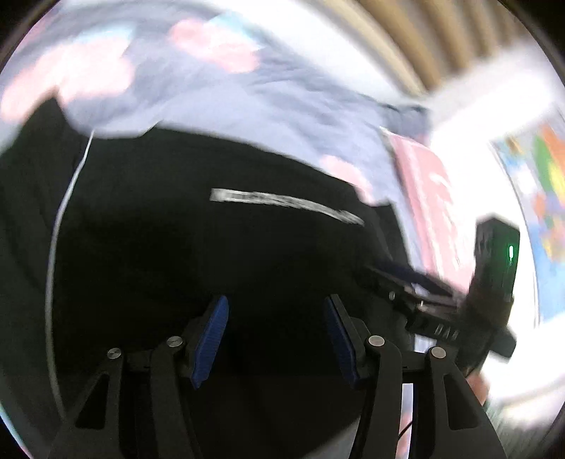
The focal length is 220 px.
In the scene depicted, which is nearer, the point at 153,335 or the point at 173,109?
the point at 153,335

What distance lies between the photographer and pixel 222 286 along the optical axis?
0.417 ft

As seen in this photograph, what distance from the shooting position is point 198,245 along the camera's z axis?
4.99 inches

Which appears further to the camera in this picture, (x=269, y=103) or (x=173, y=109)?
(x=269, y=103)

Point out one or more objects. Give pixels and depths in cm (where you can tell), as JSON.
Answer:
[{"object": "colourful poster", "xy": [544, 177]}, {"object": "large black garment", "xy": [198, 247], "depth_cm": 12.7}]

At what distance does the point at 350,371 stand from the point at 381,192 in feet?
1.74

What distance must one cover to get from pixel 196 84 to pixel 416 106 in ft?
2.79

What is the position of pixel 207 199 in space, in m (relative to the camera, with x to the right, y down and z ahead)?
(-0.047, -0.027, 0.137)

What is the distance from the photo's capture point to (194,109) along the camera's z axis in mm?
242

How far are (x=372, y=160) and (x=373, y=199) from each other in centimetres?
15.9

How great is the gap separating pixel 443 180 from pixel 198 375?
2.834 ft

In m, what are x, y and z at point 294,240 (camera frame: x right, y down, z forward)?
(0.012, 0.000, 0.162)

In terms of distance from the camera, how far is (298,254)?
6.30 inches

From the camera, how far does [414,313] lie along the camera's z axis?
0.13 meters

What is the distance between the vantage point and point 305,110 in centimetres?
41.8

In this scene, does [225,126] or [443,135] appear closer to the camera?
[225,126]

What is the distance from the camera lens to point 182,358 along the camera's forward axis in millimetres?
66

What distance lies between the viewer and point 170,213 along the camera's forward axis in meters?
0.12
